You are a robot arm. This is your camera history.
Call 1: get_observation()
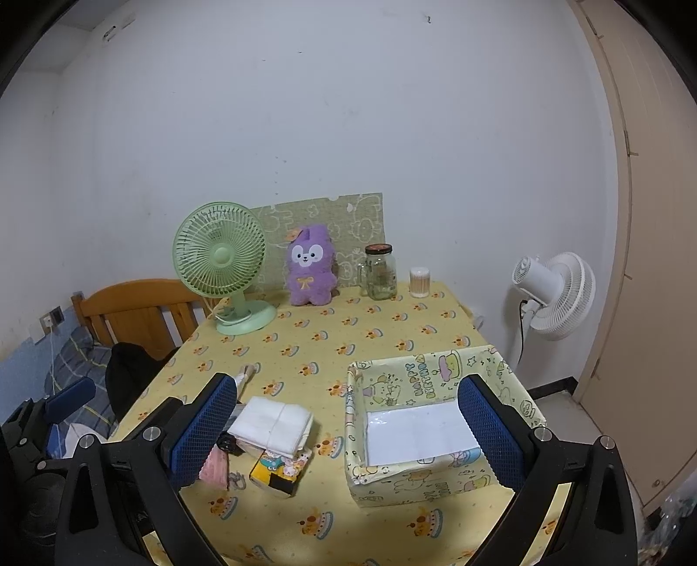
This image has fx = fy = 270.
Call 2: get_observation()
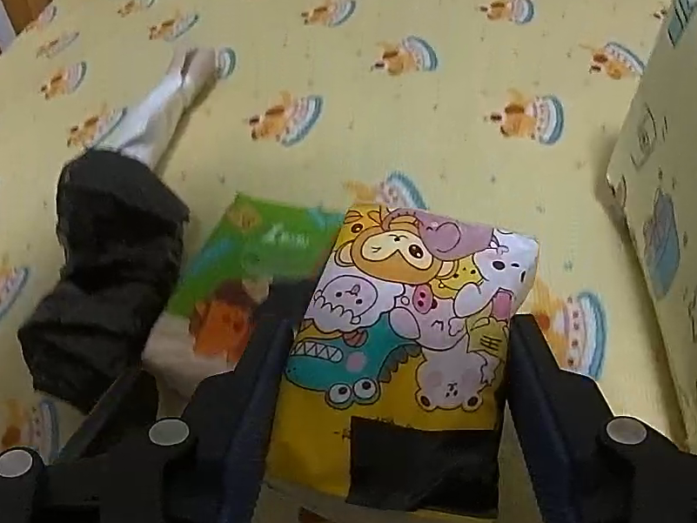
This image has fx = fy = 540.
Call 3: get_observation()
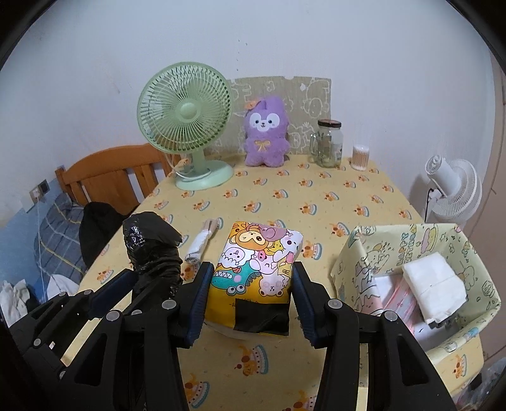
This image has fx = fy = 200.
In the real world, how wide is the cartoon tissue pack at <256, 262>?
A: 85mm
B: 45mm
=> B
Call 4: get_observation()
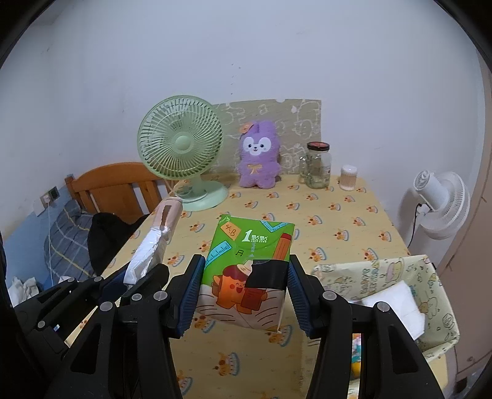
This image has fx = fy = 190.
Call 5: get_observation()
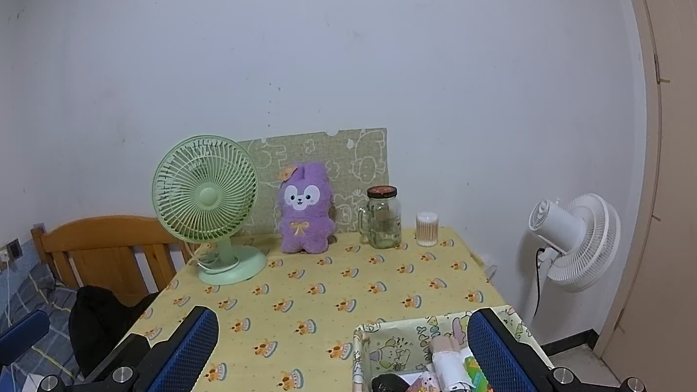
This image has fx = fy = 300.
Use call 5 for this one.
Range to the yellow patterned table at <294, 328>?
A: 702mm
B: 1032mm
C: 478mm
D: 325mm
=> C
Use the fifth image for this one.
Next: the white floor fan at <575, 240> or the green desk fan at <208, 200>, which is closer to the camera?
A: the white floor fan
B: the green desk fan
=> B
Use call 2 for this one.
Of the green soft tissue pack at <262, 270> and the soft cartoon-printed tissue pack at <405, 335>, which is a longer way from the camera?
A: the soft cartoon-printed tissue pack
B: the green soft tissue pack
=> B
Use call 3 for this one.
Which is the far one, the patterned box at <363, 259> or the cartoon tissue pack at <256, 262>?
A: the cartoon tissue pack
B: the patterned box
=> B
